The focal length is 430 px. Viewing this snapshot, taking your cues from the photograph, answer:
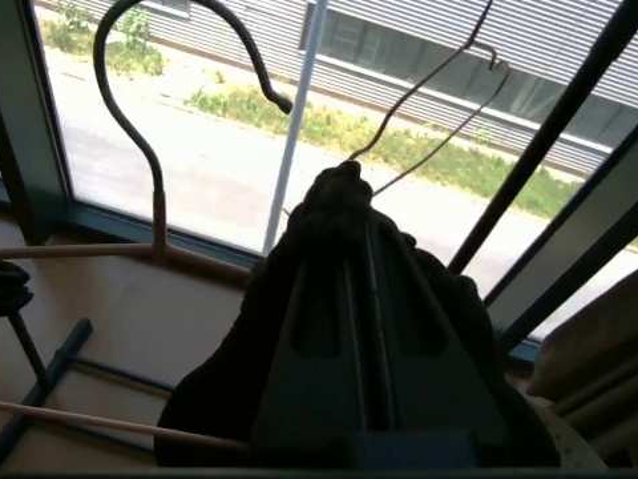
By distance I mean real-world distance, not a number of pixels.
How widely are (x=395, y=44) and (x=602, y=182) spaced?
0.729 meters

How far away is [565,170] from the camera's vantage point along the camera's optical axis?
4.247 feet

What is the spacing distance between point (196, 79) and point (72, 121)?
0.469m

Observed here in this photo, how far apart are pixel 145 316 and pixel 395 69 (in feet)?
3.445

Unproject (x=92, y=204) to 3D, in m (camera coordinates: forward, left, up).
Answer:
(1.573, 0.830, 0.129)

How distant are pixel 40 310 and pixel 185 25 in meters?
0.931

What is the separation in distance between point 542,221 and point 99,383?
4.734 ft

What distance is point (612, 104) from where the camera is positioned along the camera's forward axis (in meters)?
1.151

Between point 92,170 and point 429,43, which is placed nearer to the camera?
point 429,43

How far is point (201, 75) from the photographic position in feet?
4.149

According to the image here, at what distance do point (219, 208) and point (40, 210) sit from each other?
0.575 meters

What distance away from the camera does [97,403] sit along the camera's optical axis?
3.767 ft

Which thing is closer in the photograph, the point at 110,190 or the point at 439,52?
the point at 439,52

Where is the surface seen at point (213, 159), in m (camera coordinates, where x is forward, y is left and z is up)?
(1.450, 0.354, 0.271)

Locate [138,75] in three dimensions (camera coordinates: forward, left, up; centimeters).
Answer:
(129.2, 54.2, 49.5)

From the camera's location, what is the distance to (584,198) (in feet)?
4.228

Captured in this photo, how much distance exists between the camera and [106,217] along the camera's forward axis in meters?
1.547

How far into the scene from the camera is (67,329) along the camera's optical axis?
126.2 centimetres

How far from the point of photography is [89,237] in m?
1.498

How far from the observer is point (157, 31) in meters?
1.198
